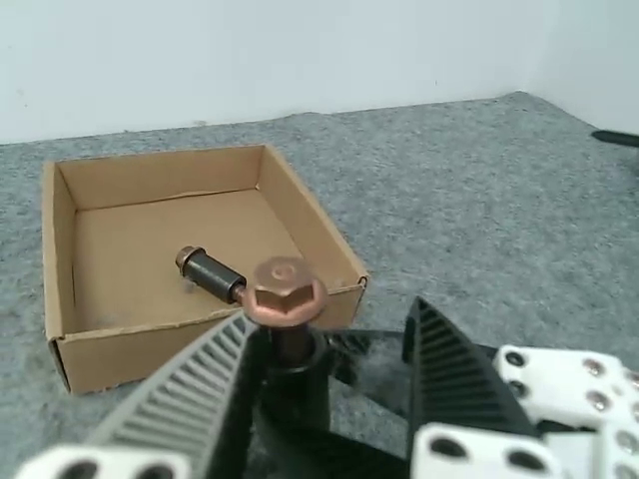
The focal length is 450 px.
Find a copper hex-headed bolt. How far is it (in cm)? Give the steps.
Location: (287, 294)
Opposite edges: (252, 320), (311, 271)
Size in pixels = √((311 − 252)² + (320 − 271)²) = 77 px
Physical size ≈ 1.9 cm
Distance from the camera = focal length × physical size / size in pixels = 450 × 1.9 / 77 = 11.1 cm
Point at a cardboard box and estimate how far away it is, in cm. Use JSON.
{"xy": [121, 214], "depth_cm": 35.1}
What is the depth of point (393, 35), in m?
0.567
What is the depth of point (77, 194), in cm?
33.7
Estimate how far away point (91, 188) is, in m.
0.339
